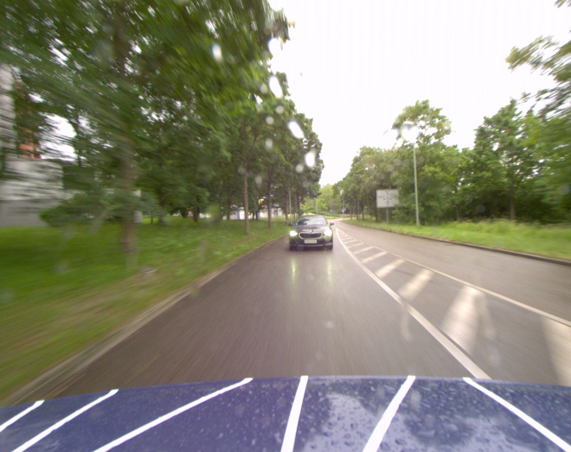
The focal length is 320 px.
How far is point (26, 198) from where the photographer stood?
572cm

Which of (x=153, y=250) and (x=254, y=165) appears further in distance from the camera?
(x=254, y=165)

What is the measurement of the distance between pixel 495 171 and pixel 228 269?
25904mm

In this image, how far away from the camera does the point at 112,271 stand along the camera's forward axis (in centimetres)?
692

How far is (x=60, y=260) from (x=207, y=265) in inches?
133

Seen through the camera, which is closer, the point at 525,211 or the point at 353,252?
the point at 353,252

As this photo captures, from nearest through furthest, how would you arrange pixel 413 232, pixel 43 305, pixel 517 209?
pixel 43 305 → pixel 413 232 → pixel 517 209

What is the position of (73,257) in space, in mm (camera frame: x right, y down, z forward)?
(-5166, 765, 8194)

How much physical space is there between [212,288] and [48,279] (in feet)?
9.81

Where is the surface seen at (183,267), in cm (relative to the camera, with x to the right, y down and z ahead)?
(-266, 110, 868)

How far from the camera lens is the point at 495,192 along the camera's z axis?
3288cm

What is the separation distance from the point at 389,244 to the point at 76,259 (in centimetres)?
1213

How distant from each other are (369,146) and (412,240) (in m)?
36.6

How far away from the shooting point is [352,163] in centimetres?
4945

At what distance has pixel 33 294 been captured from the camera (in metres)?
5.12

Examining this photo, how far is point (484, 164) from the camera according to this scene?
26.4 metres

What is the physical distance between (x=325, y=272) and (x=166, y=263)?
436cm

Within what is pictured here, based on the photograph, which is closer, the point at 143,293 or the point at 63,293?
the point at 63,293

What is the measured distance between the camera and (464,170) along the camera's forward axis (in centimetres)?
3005

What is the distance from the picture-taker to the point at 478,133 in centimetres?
2957

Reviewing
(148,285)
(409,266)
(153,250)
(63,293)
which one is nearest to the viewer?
(63,293)

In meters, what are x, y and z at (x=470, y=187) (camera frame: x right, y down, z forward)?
(18.00, -3.74, 29.39)

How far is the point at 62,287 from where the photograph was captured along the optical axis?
5574mm
